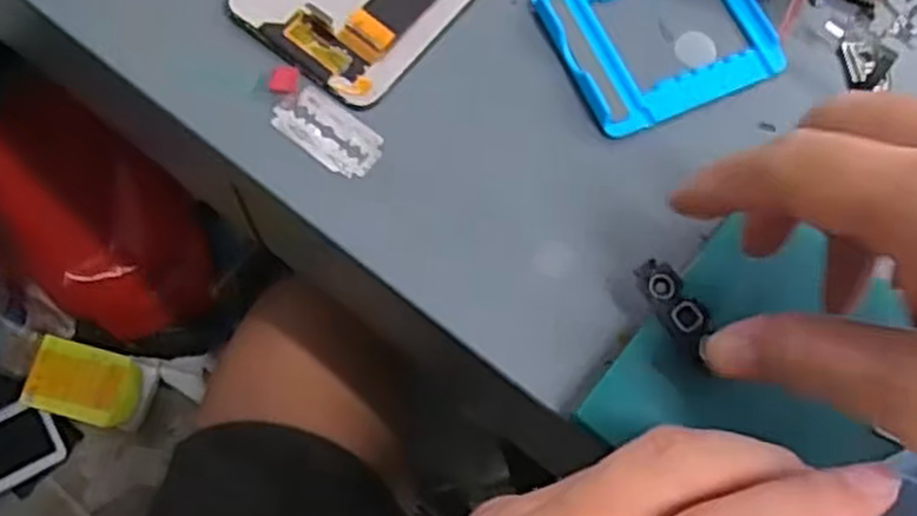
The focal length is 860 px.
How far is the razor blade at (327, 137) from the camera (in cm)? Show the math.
Endpoints: (283, 98), (372, 167)
Physical span ~ 4.2 cm
Span in the image = sqrt((372 - 283)**2 + (167 - 98)**2) = 113 px
Depth = focal length * physical span / span in the image = 860 * 4.2 / 113 = 32.0 cm
